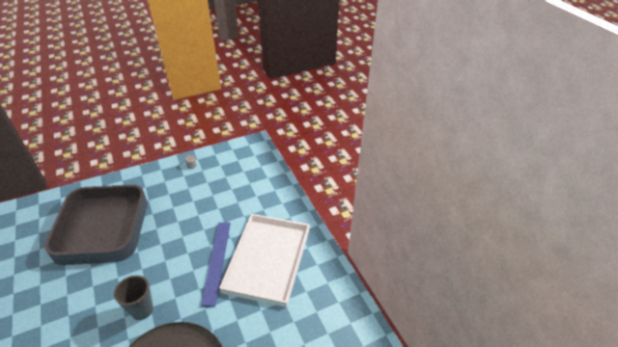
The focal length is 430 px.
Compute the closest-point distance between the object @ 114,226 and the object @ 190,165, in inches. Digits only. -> 5.3
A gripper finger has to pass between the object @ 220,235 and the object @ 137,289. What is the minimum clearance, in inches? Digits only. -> 3.6
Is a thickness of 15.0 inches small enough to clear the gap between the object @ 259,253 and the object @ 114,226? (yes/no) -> No.
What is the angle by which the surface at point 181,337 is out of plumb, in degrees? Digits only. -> 88
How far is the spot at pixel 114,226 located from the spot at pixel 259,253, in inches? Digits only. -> 13.7
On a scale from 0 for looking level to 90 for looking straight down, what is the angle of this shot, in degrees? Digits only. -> 44
